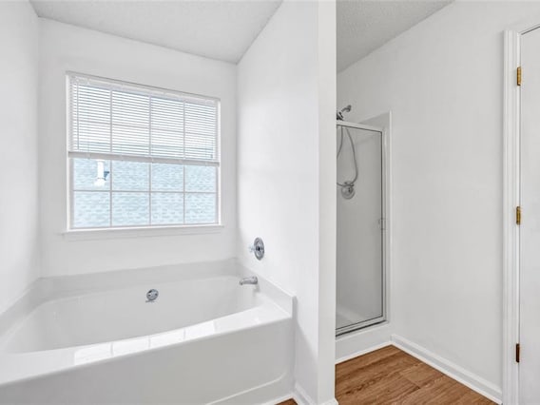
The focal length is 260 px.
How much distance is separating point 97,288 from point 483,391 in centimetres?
264

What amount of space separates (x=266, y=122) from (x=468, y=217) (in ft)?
4.77

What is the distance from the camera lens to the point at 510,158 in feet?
4.91

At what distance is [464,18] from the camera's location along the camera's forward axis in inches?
67.9

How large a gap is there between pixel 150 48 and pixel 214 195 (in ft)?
4.39

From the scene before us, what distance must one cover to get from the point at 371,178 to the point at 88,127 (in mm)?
2339

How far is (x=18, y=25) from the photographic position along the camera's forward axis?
1.47m

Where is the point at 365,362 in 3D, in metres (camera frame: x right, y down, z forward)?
(0.67, 1.13, 1.88)

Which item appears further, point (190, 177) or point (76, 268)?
point (190, 177)

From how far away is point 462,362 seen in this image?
67.8 inches

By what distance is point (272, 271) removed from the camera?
1.84 metres

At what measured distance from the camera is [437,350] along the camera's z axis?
1.86m

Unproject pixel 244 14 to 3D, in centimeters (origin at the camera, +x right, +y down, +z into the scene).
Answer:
(-18, -131, 183)

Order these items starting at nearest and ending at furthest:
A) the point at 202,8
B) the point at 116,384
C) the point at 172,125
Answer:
the point at 116,384, the point at 202,8, the point at 172,125

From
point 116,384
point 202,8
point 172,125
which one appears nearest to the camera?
point 116,384

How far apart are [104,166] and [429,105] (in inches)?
97.5

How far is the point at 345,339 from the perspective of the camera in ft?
6.31

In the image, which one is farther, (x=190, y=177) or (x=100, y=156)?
(x=190, y=177)

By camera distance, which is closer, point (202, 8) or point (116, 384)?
point (116, 384)

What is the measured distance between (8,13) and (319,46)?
1.68 m

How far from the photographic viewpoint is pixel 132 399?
1.17 meters

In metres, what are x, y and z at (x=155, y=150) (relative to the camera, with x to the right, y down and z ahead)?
(-0.98, -0.44, 2.19)

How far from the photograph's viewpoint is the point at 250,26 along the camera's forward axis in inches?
76.8
